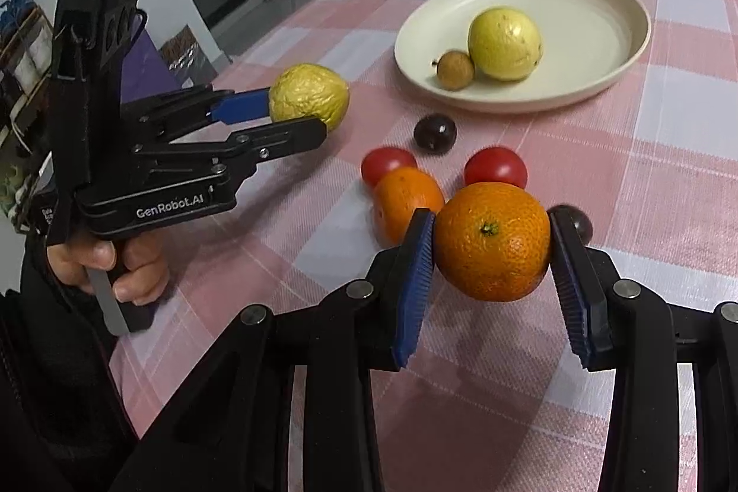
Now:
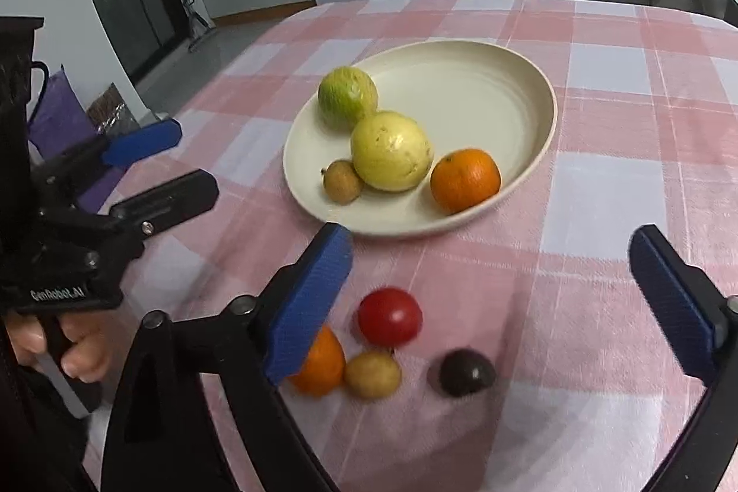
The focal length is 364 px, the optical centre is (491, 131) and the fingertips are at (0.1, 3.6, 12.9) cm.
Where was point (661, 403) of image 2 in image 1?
out of view
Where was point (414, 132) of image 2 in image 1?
[530, 25]
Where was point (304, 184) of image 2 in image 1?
[415, 73]
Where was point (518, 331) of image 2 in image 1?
[613, 199]
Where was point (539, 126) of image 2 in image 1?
[633, 38]
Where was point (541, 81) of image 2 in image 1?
[636, 5]
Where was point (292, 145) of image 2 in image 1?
[403, 41]
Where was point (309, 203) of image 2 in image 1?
[424, 84]
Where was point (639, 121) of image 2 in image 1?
[719, 51]
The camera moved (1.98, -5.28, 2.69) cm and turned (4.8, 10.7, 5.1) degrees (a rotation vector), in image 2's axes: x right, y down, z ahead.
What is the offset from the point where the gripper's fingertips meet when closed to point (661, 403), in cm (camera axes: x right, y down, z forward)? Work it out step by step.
Match in image 1: out of view, so can't triangulate
Estimated depth ≈ 12.1 cm
Right of the camera ≈ 8.0 cm
Down from the camera ≈ 12.7 cm
Offset = (right, down, depth) - fingertips = (8.0, 12.7, 12.1) - (0.1, 3.6, 12.9) = (7.9, 9.1, -0.8) cm
Would the fingertips close on that exact spot? no
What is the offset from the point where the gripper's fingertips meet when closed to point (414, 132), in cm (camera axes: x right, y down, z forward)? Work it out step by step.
Match in image 1: (530, 25)
Lens distortion: small
Corrected for the turn = (530, 25) rotated by (-4.8, -10.7, -5.1) degrees = (454, 57)
Disparity in y = 57 - 132 = -75 px
Pixels from centre = 57 - 131 = -74 px
Depth = (focal length · move down - pixels from centre · move ahead) / disparity = (364 · (-5.28) - (-74) · 2.69) / (-75) = (-1921.92 - (-199.06)) / (-75) = -1722.86 / (-75) = 23.0 cm
Right of the camera = (x - centre x) · depth / focal length = (414 - 491) · 23.0 / 364 = -4.9 cm
Down from the camera = (y - centre y) · depth / focal length = (132 - 131) · 23.0 / 364 = 0.1 cm
Offset = (right, down, depth) - fingertips = (-4.9, 0.1, 23.0) - (0.1, 3.6, 12.9) = (-5.0, -3.5, 10.1) cm
Would the fingertips close on that exact spot? no
